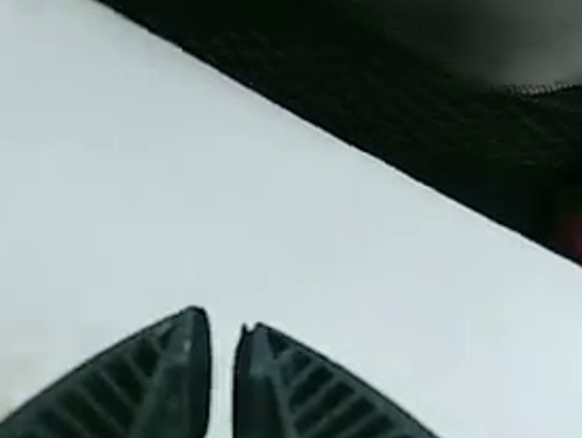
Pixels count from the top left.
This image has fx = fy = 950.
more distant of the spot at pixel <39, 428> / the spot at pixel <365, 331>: the spot at pixel <365, 331>
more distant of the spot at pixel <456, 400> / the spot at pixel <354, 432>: the spot at pixel <456, 400>
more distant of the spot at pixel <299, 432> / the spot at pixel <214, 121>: the spot at pixel <214, 121>
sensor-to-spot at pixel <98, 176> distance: 323 millimetres
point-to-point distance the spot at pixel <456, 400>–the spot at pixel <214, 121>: 133 millimetres
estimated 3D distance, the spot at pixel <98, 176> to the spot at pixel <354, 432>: 228 millimetres
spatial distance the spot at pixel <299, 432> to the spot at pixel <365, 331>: 211 millimetres
